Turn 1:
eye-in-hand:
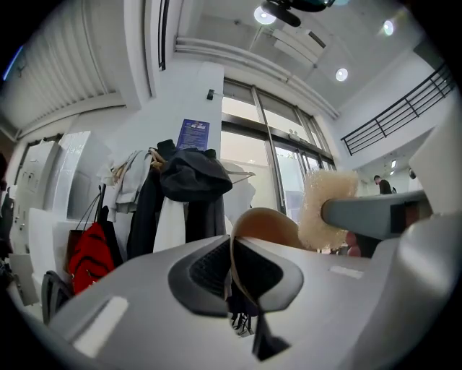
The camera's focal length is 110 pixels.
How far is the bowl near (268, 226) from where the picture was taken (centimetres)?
13.6 centimeters
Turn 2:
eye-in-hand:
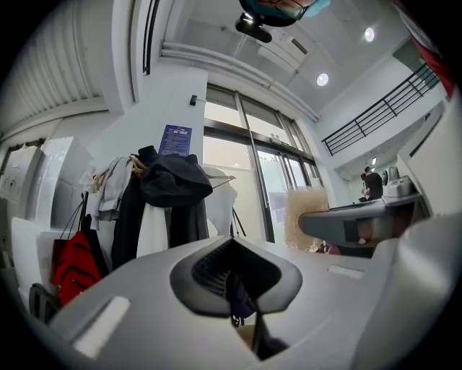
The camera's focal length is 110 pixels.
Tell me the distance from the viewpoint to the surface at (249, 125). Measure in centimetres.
233.5 centimeters
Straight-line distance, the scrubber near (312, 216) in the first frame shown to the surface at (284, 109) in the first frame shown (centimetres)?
386.7 centimeters
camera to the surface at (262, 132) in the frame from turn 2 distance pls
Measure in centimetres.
244.7 centimeters
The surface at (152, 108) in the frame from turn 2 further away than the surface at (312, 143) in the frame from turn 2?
no
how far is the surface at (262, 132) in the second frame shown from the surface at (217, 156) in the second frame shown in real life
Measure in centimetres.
149.3 centimeters
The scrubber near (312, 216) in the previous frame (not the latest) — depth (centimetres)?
9.7 centimeters
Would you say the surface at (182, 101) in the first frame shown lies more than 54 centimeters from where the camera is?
yes
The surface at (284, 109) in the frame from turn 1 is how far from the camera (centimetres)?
275.7 centimeters
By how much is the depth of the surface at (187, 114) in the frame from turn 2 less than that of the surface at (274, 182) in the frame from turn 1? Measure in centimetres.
39.7 centimeters
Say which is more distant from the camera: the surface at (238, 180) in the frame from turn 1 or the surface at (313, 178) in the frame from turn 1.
the surface at (238, 180) in the frame from turn 1
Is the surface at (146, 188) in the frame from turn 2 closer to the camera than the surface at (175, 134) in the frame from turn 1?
yes
